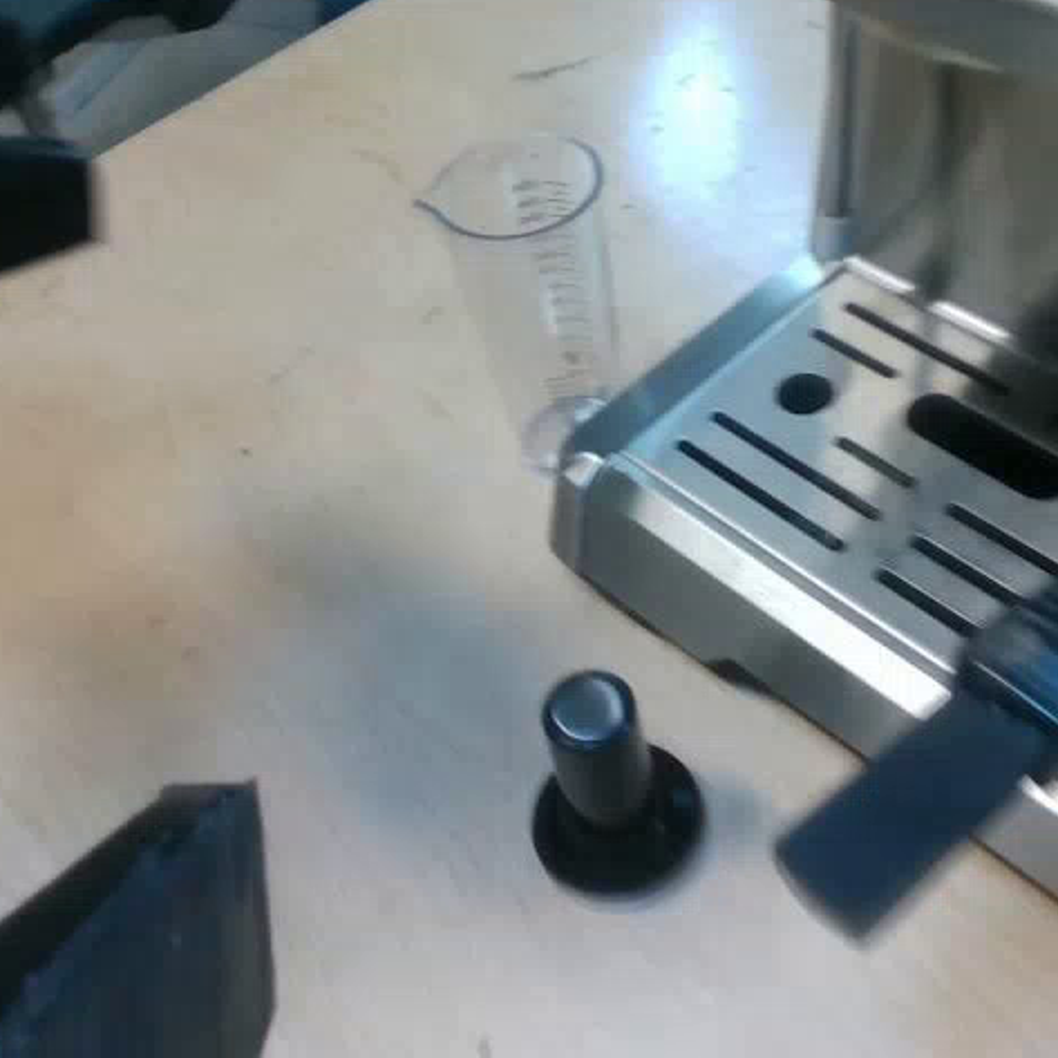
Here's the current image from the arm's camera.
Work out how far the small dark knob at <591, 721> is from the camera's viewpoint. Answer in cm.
Approximately 34.5 centimeters
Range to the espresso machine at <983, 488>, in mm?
Approximately 396 millimeters
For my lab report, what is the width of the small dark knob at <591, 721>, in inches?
Approximately 0.9 inches
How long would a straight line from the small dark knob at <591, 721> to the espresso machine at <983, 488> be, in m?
Approximately 0.137 meters
